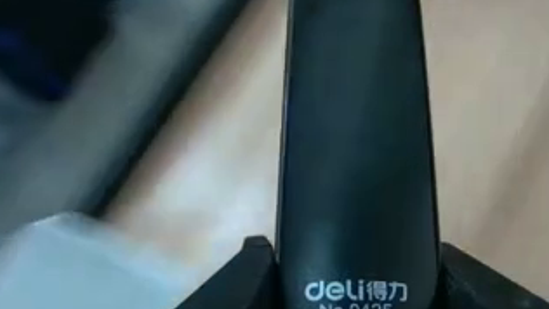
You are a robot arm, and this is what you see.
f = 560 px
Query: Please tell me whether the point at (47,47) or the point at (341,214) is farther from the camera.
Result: the point at (47,47)
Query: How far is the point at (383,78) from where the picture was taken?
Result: 118mm
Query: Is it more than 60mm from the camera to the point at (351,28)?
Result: yes
